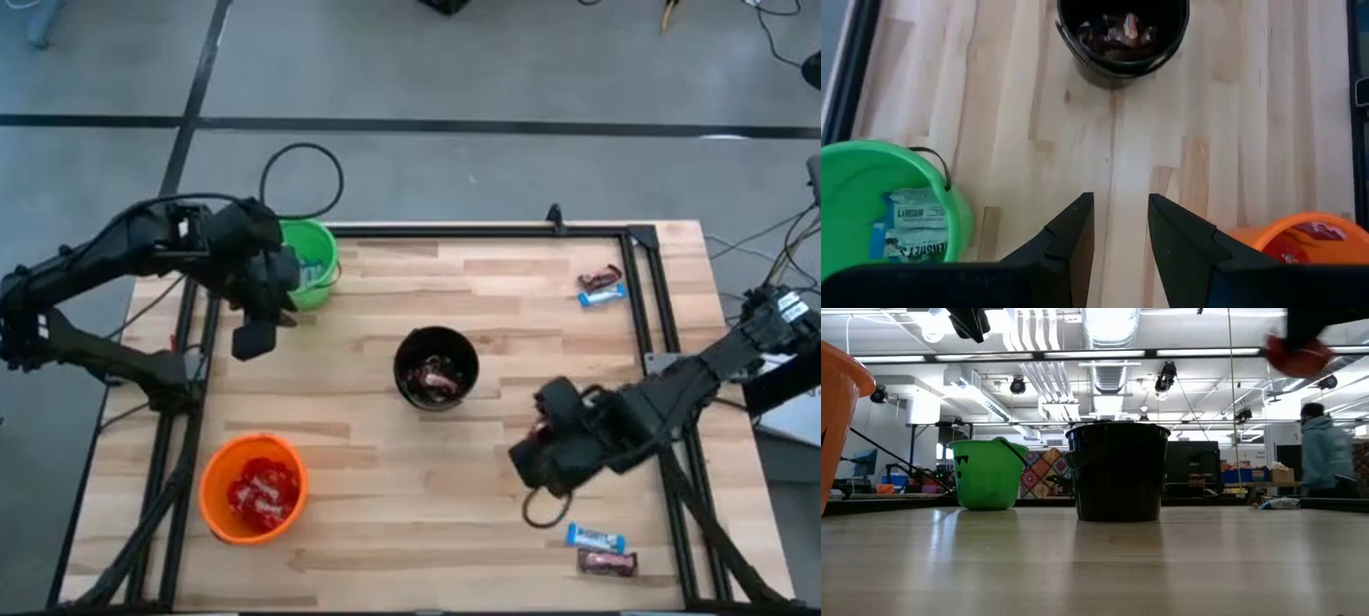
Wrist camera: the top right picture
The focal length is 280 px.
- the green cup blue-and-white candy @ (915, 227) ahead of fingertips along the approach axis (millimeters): 170
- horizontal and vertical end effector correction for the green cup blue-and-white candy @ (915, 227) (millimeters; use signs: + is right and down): -218, 127
